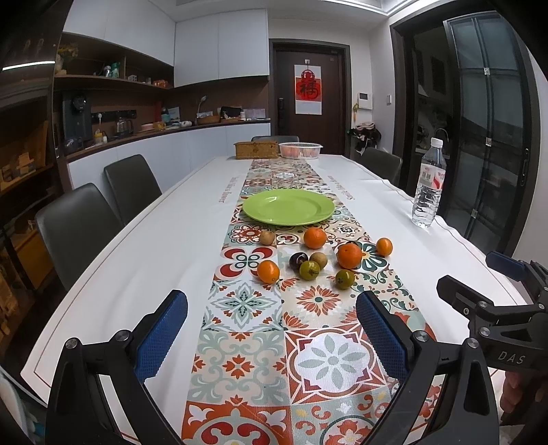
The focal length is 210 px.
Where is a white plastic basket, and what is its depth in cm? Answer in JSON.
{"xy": [300, 150], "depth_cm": 112.6}
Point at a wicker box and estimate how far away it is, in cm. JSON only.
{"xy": [256, 149], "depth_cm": 116.5}
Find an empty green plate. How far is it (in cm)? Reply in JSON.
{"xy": [288, 207], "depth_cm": 52.1}
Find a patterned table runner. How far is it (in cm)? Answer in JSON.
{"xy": [274, 342], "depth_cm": 21.0}
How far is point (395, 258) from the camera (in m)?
0.333
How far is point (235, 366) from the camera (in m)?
0.183
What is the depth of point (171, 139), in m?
1.571
